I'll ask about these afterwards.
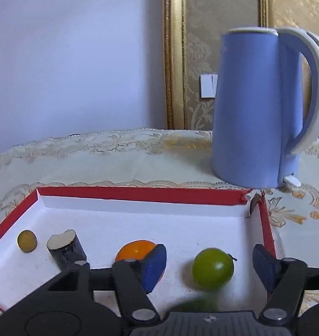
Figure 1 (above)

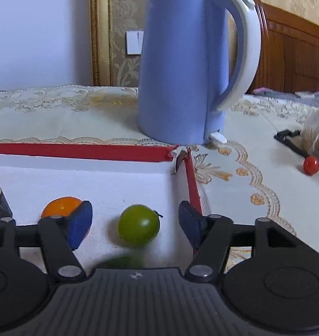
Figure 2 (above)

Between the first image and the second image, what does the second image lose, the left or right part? left
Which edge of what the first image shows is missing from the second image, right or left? left
